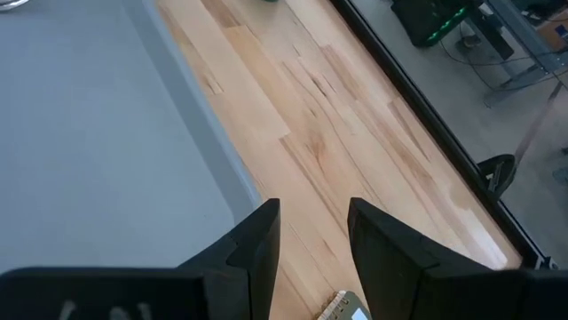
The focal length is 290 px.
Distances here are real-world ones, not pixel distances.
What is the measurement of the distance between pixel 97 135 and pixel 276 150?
16.3cm

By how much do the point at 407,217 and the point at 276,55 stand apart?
0.265m

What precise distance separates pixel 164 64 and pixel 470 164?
1.444ft

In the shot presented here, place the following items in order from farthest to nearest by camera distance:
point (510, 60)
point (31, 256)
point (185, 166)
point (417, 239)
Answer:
point (510, 60) → point (185, 166) → point (31, 256) → point (417, 239)

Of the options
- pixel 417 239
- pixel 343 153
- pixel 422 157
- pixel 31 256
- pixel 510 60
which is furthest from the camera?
pixel 510 60

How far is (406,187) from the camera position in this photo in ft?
1.241

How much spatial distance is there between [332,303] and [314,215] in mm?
82

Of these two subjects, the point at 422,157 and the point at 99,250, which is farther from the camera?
the point at 422,157

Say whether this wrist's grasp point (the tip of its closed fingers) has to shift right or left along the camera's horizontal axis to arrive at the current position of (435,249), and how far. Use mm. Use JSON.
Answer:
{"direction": "right", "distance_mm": 24}

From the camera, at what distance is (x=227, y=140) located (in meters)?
0.281

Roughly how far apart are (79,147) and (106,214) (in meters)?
0.059

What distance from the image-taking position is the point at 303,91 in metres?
0.370

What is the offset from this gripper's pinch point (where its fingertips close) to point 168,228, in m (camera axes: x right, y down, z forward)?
(-0.105, 0.034, 0.117)

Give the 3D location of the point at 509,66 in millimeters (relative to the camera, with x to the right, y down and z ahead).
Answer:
(2430, -1039, 3112)

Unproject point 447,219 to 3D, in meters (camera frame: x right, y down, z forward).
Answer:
(0.218, 0.078, 0.388)

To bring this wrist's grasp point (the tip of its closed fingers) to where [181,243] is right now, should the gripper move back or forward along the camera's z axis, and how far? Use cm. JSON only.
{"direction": "forward", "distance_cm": 11.7}

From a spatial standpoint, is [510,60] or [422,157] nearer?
[422,157]

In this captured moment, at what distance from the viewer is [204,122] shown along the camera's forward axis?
0.266 m

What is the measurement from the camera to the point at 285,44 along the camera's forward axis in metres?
0.394

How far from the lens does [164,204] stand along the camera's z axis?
23.3 centimetres

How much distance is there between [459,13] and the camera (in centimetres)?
288.3

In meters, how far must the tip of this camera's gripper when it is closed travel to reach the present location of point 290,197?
0.183

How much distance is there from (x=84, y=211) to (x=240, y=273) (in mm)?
204

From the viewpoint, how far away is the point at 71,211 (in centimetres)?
20.3

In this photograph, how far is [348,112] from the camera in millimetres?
392

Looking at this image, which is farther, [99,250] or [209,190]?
[209,190]

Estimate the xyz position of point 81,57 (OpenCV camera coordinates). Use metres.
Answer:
(-0.185, -0.093, 0.255)
